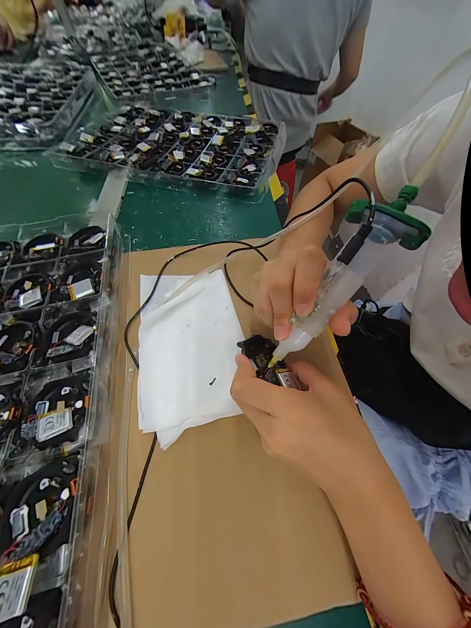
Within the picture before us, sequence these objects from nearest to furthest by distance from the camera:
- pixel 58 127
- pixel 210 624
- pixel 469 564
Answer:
pixel 210 624 → pixel 58 127 → pixel 469 564

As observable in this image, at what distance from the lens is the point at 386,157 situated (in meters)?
0.226

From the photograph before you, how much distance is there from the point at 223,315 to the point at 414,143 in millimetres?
261

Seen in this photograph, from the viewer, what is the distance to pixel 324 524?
0.543 feet

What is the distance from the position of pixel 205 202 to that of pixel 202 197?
0.013 m

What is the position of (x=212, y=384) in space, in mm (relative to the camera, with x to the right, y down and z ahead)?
(-24, 73, 208)

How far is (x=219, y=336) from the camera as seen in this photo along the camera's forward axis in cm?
23.4

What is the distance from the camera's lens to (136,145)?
427 mm

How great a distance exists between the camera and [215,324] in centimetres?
24.1

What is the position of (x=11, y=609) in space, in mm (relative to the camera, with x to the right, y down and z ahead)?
(-123, 163, 111)

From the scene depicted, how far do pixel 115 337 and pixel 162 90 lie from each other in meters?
0.765

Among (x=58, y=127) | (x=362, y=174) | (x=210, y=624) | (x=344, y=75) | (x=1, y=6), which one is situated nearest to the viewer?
(x=210, y=624)

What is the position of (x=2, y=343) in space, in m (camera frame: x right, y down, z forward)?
(-0.238, 0.030, 0.206)

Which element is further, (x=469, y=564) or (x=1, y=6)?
(x=1, y=6)

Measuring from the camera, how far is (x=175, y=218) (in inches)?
13.68

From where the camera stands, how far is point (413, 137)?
200 mm

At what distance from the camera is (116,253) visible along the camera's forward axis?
0.286 metres

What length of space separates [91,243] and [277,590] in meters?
0.379

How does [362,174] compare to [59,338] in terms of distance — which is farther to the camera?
[362,174]

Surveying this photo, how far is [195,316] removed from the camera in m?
0.244

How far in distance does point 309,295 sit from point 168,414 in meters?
0.166

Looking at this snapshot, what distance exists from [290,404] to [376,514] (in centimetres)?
8.4

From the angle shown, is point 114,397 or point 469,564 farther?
point 469,564
